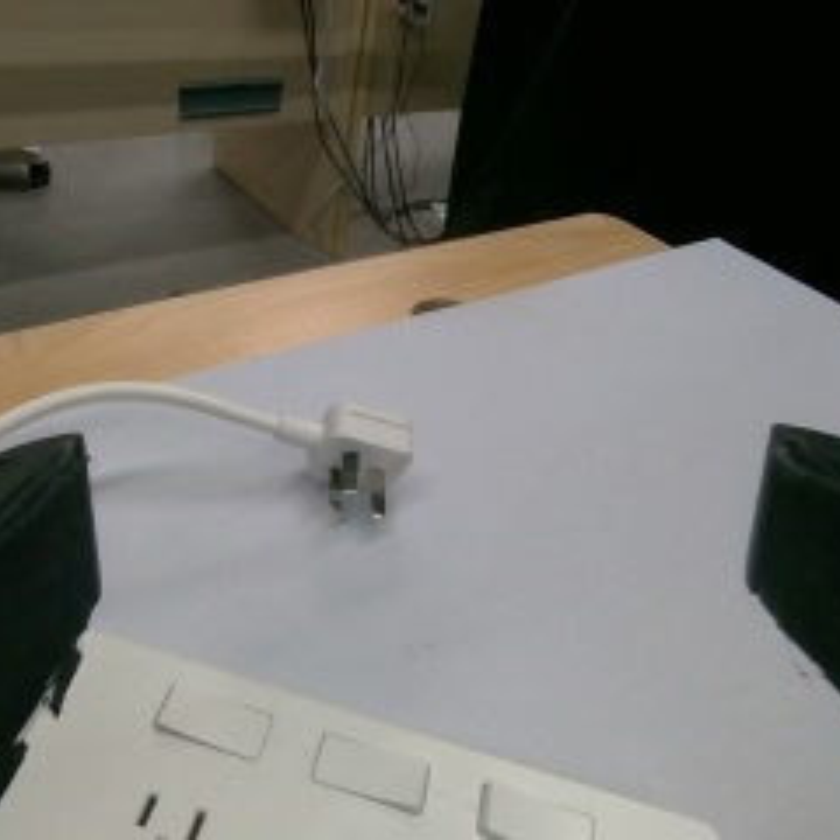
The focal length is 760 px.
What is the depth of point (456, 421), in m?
0.358
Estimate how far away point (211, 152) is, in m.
2.217
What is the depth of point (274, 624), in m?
0.259
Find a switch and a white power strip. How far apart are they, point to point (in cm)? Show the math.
Switch: pixel (386, 778), depth ≈ 19.7 cm
White power strip: pixel (187, 754), depth ≈ 19.6 cm
Gap across the image ≈ 5.2 cm
Depth gap = 19.7 - 19.6 = 0.1 cm
Total distance = √(gap across the image² + depth gap²) = √(5.2² + 0.1²) = 5.2 cm
